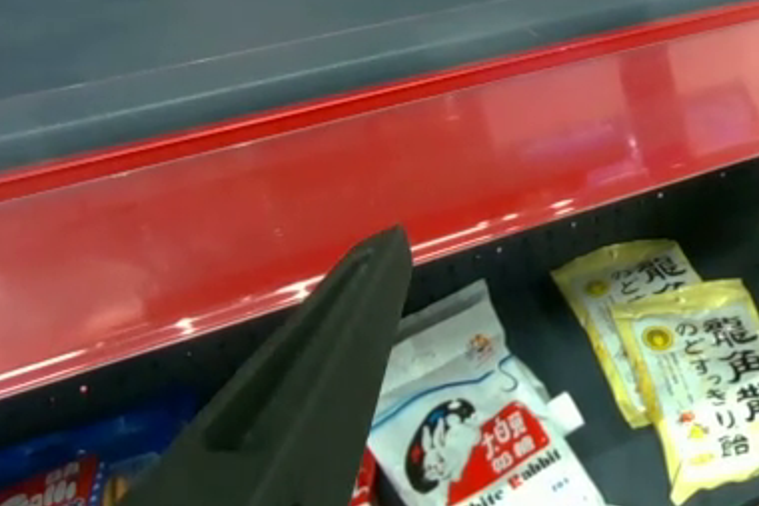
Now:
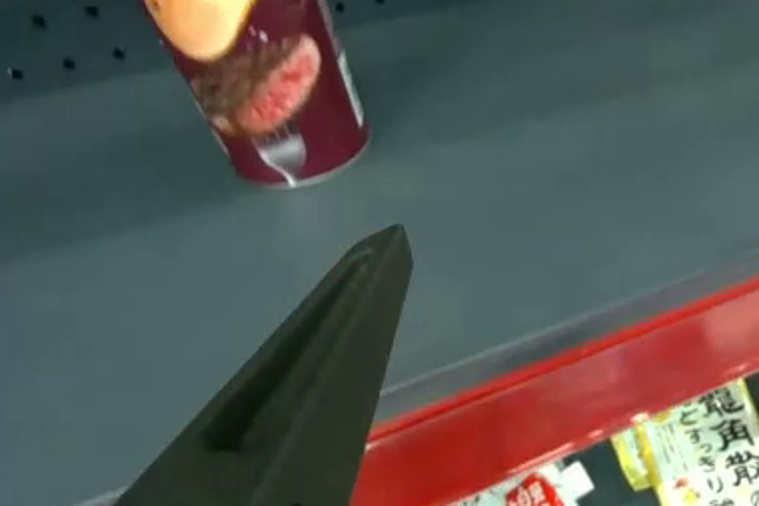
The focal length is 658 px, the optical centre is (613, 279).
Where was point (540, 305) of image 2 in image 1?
[499, 5]
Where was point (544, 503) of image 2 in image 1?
[525, 435]
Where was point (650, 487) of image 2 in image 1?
[649, 423]
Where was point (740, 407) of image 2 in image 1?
[752, 337]
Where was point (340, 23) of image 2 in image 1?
out of view
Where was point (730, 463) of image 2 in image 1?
[742, 396]
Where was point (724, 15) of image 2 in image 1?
out of view
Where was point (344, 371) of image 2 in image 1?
on the gripper
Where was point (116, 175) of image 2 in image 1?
out of view
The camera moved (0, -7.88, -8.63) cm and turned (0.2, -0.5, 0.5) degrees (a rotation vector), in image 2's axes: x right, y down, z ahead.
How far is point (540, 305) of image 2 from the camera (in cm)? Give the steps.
Match in image 1: (499, 5)
Lens distortion: small
With the camera's turn undone = (499, 5) rotated by (-0.2, 0.5, -0.5) degrees = (503, 9)
Disparity in y = 9 - 305 = -296 px
Pixels from centre = 9 - 279 = -270 px
Depth = (focal length × move down - pixels from centre × move ahead) / disparity = (658 × (-7.88) - (-270) × (-8.63)) / (-296) = (-5185.04 - 2330.1) / (-296) = -7515.14 / (-296) = 25.4 cm
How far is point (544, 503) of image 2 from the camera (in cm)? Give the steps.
Match in image 1: (525, 435)
Lens distortion: small
With the camera's turn undone = (525, 435) rotated by (-0.2, 0.5, -0.5) degrees = (532, 438)
Disparity in y = 438 - 503 = -65 px
Pixels from centre = 438 - 279 = 159 px
Depth = (focal length × move down - pixels from centre × move ahead) / disparity = (658 × (-7.88) - 159 × (-8.63)) / (-65) = (-5185.04 - (-1372.17)) / (-65) = -3812.87 / (-65) = 58.7 cm
